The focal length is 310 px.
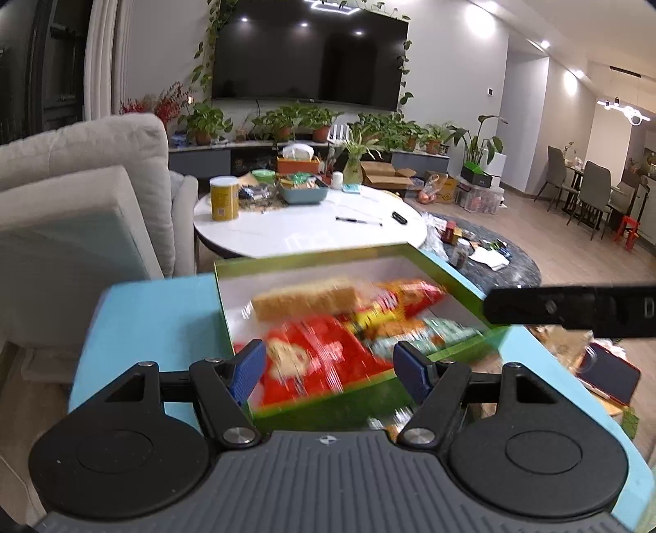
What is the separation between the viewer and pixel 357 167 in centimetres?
120.1

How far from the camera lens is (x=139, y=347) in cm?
29.5

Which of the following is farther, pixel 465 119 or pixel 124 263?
pixel 465 119

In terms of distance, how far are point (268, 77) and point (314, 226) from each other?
1.818 m

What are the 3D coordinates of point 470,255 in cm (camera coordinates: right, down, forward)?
(50.6, -7.5, 101.4)

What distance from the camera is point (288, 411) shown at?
0.192 metres

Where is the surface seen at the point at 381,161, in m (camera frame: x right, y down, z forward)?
(0.449, -0.977, 2.478)

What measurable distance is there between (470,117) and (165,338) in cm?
344.5

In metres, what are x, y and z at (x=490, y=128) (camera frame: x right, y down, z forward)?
(1.838, -1.671, 2.837)

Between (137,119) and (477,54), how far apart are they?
11.232 ft

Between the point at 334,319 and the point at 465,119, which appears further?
the point at 465,119

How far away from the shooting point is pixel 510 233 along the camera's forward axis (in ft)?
7.768

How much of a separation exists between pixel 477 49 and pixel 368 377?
356.6 centimetres

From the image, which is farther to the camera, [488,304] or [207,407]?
[488,304]

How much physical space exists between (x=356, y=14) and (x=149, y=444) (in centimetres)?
284.6

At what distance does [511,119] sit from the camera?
10.722ft

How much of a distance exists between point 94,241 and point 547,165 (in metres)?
4.939

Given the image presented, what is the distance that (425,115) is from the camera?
2557 millimetres

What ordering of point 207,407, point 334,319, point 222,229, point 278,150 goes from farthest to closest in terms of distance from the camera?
1. point 278,150
2. point 222,229
3. point 334,319
4. point 207,407

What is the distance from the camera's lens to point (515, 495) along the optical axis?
3.9 centimetres

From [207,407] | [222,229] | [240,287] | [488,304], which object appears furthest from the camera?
[222,229]

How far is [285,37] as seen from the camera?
182.3 cm

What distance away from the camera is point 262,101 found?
2092 mm
